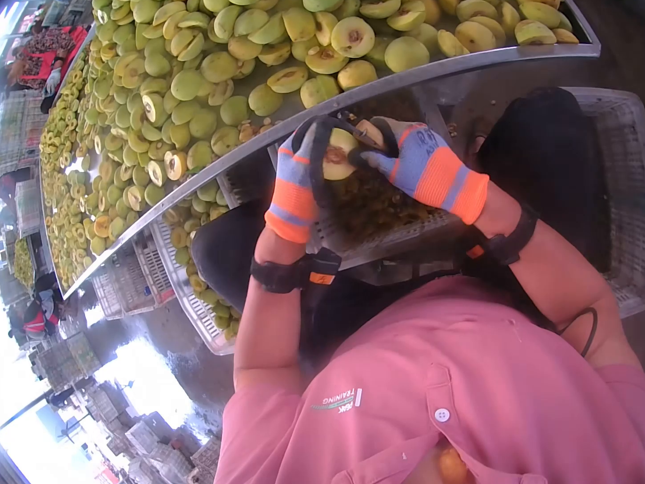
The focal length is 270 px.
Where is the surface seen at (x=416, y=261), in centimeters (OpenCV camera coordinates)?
(27.5, 5.4, 76.9)

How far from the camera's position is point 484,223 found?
24.0 centimetres

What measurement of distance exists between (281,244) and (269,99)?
9.95 inches

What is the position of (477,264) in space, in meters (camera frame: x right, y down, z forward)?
(0.215, 0.028, 0.336)

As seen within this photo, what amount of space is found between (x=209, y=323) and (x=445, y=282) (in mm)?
756

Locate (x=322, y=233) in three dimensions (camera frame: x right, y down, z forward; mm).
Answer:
(1, -20, 660)

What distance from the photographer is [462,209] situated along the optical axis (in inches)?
9.56

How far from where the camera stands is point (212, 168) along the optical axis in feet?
1.392

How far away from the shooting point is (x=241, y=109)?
41.4cm

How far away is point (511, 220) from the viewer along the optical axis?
227mm

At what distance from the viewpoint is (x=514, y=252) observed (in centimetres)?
23.2

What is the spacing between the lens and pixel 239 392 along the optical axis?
0.914 ft

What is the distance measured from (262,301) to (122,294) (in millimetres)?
1208

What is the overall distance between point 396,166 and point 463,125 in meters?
0.579

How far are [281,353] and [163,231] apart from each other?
2.221ft

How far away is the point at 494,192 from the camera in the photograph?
23.6cm

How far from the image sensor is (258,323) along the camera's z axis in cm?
32.4
